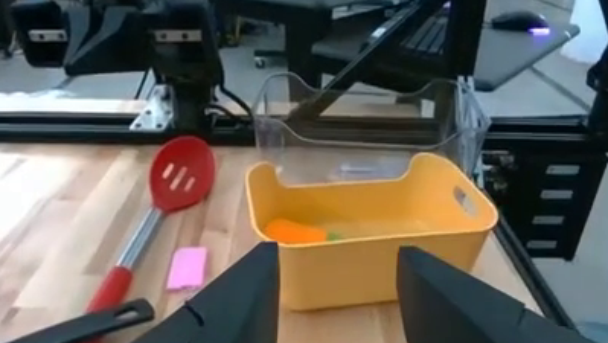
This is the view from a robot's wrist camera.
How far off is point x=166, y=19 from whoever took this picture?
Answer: approx. 46.1 centimetres
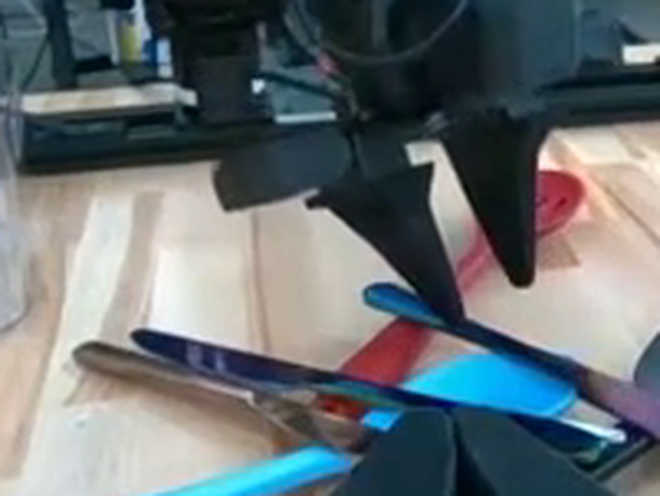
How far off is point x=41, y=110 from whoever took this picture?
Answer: approx. 77.2 centimetres
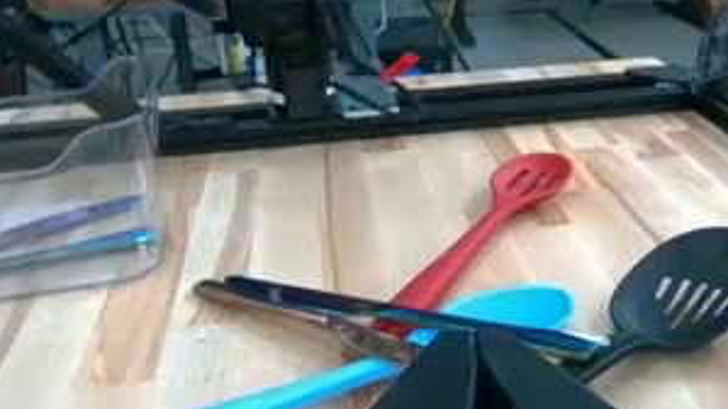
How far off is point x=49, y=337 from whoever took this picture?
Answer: approx. 46.2 centimetres
